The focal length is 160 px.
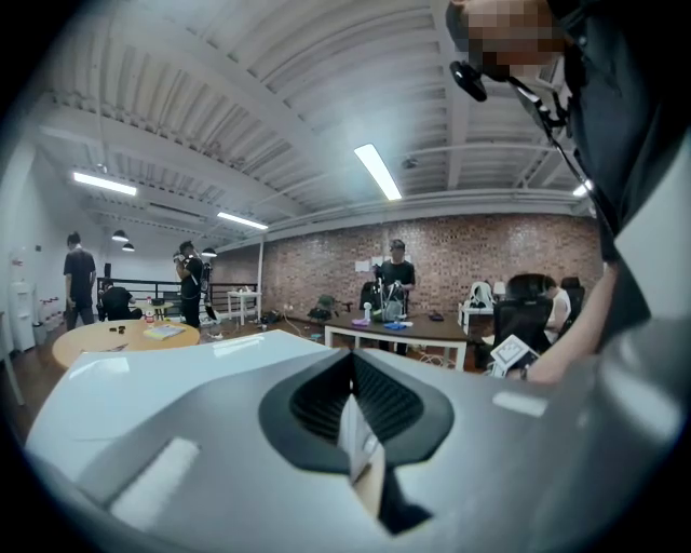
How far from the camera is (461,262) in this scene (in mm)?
2565

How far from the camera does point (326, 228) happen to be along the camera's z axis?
3.760 metres

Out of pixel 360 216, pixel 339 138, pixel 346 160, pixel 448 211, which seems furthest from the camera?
pixel 360 216

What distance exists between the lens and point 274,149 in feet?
6.189

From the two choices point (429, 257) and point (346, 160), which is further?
point (429, 257)

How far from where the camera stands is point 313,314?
10.774 feet

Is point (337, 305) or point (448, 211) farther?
point (337, 305)

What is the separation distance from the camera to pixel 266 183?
268.8 centimetres

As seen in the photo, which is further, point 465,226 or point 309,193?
point 309,193

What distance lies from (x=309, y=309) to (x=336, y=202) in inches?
102.07

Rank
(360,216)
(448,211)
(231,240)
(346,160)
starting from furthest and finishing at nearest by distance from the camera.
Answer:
(231,240)
(360,216)
(448,211)
(346,160)

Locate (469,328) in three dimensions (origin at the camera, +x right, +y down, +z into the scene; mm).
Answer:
(2103, 1022, 2381)

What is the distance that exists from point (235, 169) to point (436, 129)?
3007 mm

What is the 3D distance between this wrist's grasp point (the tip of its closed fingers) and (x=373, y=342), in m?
2.801

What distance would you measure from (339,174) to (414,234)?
1.745 m

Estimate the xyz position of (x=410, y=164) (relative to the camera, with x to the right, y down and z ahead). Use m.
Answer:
(0.702, -1.182, 1.584)

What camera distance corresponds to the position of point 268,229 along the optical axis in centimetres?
423.4

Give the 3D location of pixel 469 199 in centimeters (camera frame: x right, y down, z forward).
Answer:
(197.8, -116.1, 219.8)

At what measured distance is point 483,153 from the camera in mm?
1681

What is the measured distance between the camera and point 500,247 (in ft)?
7.442

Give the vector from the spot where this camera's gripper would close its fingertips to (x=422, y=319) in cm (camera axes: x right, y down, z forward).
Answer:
(74.9, 44.3, 143.0)

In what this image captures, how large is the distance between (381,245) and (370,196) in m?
1.092

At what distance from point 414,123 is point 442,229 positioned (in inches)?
74.14

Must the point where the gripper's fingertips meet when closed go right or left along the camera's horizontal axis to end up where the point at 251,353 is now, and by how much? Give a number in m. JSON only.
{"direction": "left", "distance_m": 0.188}

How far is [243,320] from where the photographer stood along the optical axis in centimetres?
327.4

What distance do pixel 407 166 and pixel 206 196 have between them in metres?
3.951

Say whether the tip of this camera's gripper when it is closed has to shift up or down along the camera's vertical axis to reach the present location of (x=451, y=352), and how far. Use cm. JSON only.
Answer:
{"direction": "down", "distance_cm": 119.5}
